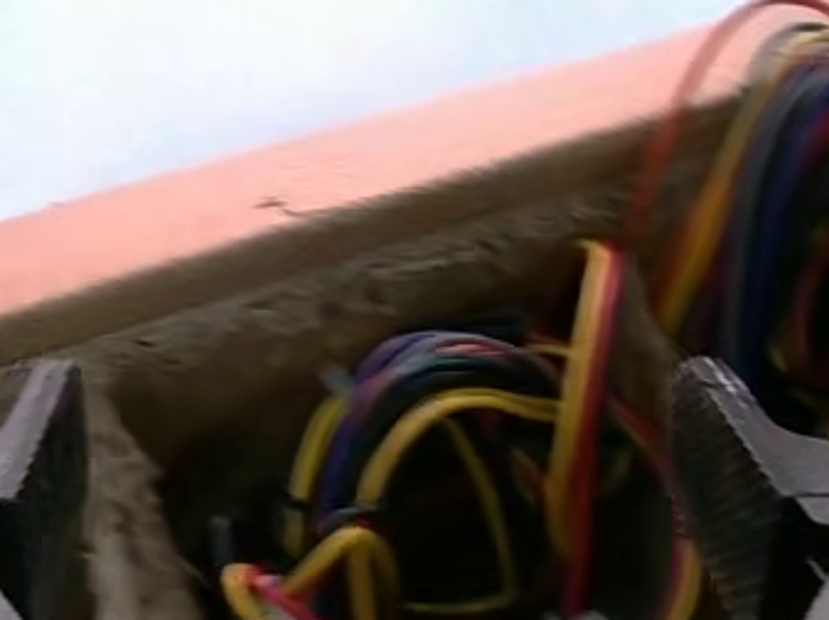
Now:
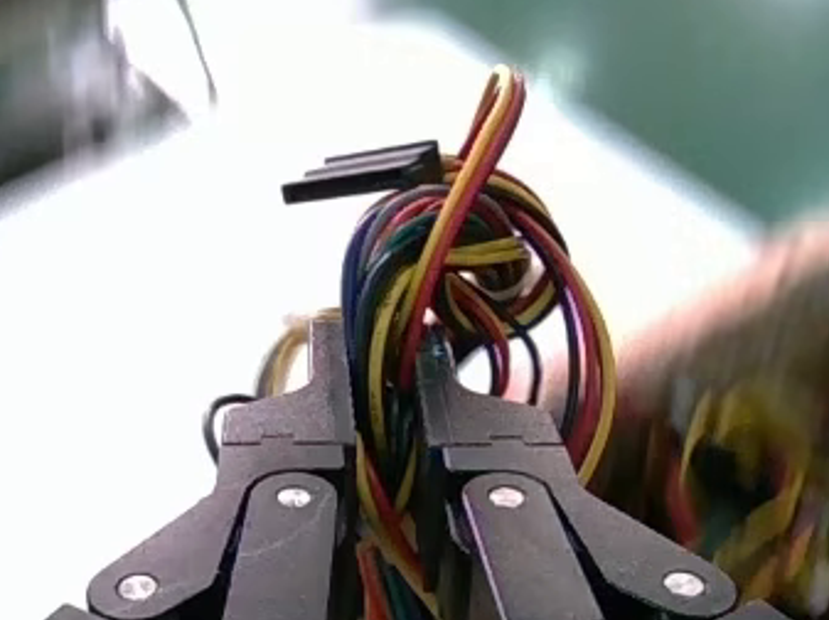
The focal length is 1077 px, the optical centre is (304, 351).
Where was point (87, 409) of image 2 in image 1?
out of view
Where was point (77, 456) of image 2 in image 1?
[24, 36]
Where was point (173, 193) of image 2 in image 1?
out of view
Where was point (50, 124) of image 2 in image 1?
out of view
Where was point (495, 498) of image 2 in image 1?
on the gripper
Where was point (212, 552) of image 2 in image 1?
on the gripper
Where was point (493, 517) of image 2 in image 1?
on the gripper
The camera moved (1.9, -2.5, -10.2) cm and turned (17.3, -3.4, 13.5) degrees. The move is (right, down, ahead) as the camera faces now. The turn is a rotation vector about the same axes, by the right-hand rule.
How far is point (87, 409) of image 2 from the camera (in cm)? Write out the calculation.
Match in image 1: out of view, so can't triangulate
Estimated depth ≈ 73.3 cm
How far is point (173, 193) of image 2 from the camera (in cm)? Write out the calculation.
Match in image 1: out of view, so can't triangulate
Estimated depth ≈ 88.8 cm
